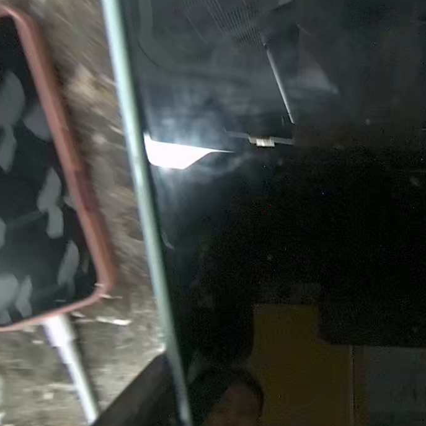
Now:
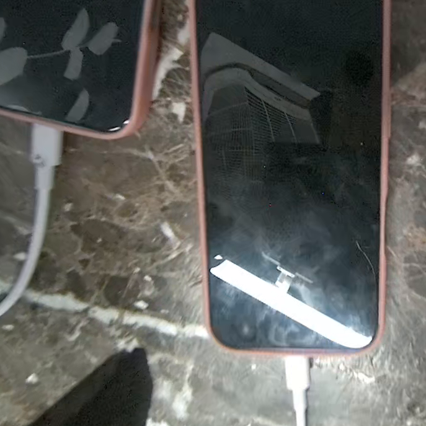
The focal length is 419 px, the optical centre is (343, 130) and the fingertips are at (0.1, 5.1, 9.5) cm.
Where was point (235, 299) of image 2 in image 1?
[5, 290]
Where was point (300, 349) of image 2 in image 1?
[53, 310]
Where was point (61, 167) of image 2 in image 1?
out of view
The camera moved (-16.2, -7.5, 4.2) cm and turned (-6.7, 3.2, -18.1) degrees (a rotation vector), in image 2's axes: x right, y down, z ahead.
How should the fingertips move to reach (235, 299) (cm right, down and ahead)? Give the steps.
Match in image 1: (5, 290)
Lens distortion: small
Without the rotation = (5, 290) rotated by (6.7, -3.2, 18.1) degrees = (-54, 126)
Parallax in x = -54 - 235 = -289 px
Pixels from centre = -54 - 343 = -397 px
Depth = (focal length × move right - pixels from centre × move ahead) / parallax = (419 × (-16.2) - (-397) × 4.2) / (-289) = (-6787.8 - (-1667.4)) / (-289) = -5120.4 / (-289) = 17.7 cm
Right of the camera ≈ -4.6 cm
Down from the camera ≈ 6.7 cm
Offset = (right, down, depth) - fingertips = (-4.6, 6.7, 17.7) - (0.1, 5.1, 9.5) = (-4.7, 1.6, 8.2) cm
If I closed now, would that point be between the fingertips? no
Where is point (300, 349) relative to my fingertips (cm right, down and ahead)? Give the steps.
Match in image 1: (53, 310)
Lens distortion: small
Without the rotation = (53, 310) rotated by (6.7, -3.2, 18.1) degrees = (-9, 160)
Parallax in x = -9 - 300 = -309 px
Pixels from centre = -9 - 343 = -352 px
Depth = (focal length × move right - pixels from centre × move ahead) / parallax = (419 × (-16.2) - (-352) × 4.2) / (-309) = (-6787.8 - (-1478.4)) / (-309) = -5309.4 / (-309) = 17.2 cm
Right of the camera ≈ -1.8 cm
Down from the camera ≈ 8.4 cm
Offset = (right, down, depth) - fingertips = (-1.8, 8.4, 17.2) - (0.1, 5.1, 9.5) = (-1.9, 3.3, 7.7) cm
If I closed now, would that point be between the fingertips? no
